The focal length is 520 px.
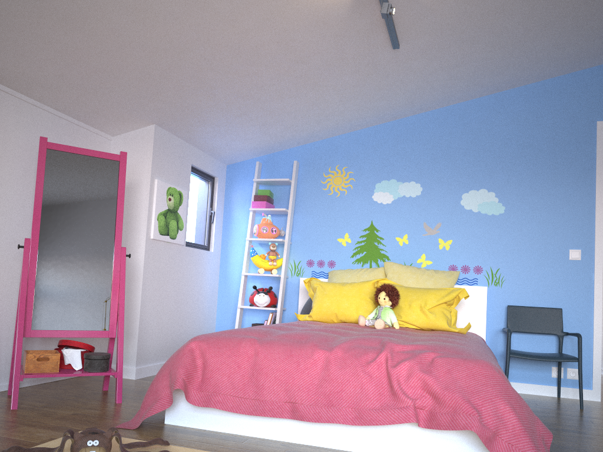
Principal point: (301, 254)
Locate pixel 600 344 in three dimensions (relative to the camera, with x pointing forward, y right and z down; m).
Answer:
(3.89, 2.23, 0.67)

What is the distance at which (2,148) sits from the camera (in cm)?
301

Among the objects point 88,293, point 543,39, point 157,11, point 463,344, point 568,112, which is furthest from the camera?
point 568,112

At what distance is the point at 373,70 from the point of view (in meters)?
3.55

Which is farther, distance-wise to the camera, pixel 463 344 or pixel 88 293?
pixel 88 293

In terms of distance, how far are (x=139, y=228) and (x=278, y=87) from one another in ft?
4.64

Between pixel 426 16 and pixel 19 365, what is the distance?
2938 mm

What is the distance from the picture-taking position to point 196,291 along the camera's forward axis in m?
4.49

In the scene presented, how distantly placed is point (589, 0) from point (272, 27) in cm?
191

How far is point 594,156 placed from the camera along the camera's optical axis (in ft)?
13.2

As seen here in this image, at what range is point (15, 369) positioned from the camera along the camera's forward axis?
8.87 ft

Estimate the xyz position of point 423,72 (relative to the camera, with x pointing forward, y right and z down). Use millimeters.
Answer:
(3687, 860, -1292)

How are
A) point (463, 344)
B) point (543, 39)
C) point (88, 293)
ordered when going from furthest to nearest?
point (543, 39), point (88, 293), point (463, 344)

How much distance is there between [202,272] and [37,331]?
71.8 inches

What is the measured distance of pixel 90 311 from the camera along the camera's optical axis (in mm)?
3021

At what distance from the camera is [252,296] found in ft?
14.6

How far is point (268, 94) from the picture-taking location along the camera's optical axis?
3.64m

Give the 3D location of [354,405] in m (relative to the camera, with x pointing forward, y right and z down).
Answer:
(2.21, 0.22, 0.64)

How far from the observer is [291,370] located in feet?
7.74

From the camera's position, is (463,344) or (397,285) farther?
(397,285)

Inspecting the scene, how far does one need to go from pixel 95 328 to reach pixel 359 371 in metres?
1.63

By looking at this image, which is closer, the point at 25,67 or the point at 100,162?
the point at 25,67

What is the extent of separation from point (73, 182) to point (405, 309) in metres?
2.29
